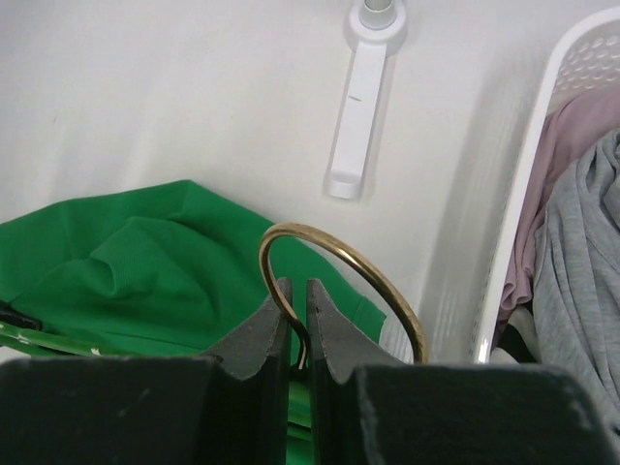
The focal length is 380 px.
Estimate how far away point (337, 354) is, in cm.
7.9
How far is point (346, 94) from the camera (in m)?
0.365
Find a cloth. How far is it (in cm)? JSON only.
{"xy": [591, 115], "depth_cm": 30.3}
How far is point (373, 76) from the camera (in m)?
0.360
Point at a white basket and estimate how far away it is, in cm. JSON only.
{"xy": [475, 246], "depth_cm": 33.8}
